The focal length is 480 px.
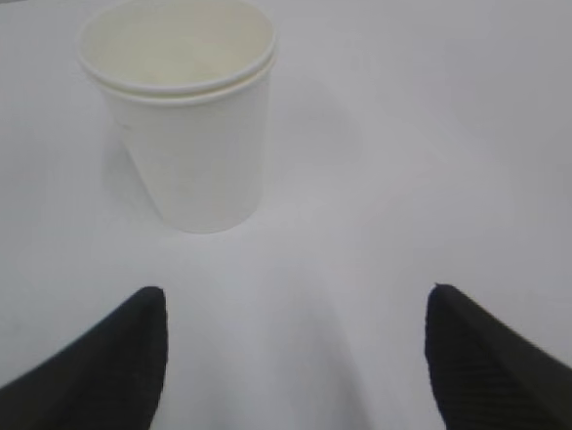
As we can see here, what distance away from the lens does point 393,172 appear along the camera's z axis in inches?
9.93

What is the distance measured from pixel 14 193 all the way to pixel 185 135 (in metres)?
0.12

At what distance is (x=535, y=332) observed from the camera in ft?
0.63

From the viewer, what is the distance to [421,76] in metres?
0.31

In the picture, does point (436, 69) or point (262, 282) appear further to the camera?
point (436, 69)

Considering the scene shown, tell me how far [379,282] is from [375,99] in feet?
0.44

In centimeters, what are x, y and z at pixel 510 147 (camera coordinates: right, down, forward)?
(12.4, -3.7, 26.4)

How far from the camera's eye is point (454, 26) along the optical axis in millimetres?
355

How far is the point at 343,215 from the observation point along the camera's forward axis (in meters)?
0.23

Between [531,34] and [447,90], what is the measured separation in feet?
0.34

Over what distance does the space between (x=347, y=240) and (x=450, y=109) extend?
122 mm

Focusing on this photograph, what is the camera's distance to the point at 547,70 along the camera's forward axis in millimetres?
314

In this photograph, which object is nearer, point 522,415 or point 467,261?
point 522,415

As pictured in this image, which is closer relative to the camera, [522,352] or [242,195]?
[522,352]

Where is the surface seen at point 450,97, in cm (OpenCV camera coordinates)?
(10.2, -7.3, 29.6)

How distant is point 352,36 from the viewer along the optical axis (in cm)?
34.7

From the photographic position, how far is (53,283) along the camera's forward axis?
0.682ft
